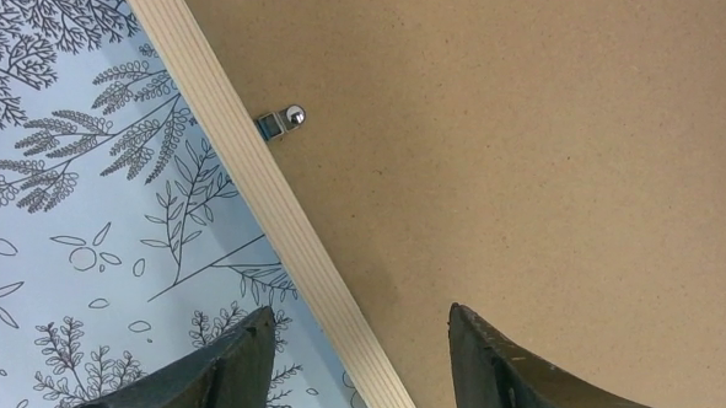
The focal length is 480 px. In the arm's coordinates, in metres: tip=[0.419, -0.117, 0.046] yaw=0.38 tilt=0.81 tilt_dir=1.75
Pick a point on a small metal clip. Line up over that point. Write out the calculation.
Small metal clip: at (277, 124)
Spot straight below the gripper: (353, 314)
Gap right in the image: about -0.025 m
Gap up in the image: about 0.063 m
Image right, in the arm's axes = (cos(yaw), sin(yaw)) = (cos(0.38), sin(0.38)) = (0.929, 0.371)
Image up, in the arm's axes = (-sin(yaw), cos(yaw)) = (-0.371, 0.929)
Move = gap right * image right + gap up * image up = -0.025 * (0.929, 0.371) + 0.063 * (-0.371, 0.929) = (-0.047, 0.049) m
Target = tip + move = (0.419, -0.117) + (-0.047, 0.049) = (0.372, -0.068) m
Length of the move = sqrt((-0.047)^2 + 0.049^2) = 0.068 m
Already lined up (within 0.02 m)? 0.068 >= 0.02, so no
